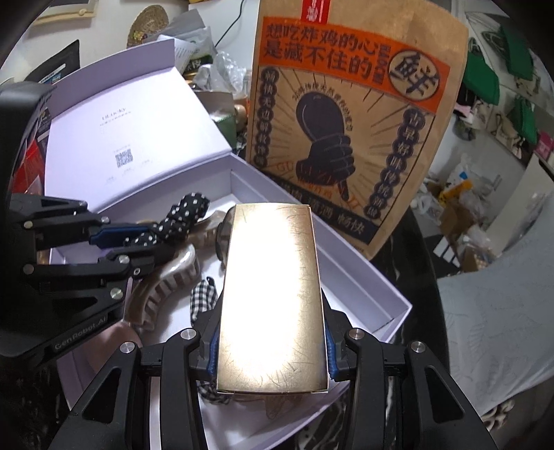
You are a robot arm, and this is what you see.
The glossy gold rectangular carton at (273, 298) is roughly 4.3 centimeters across.
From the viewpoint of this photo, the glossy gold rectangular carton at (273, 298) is 8.9 centimeters away.
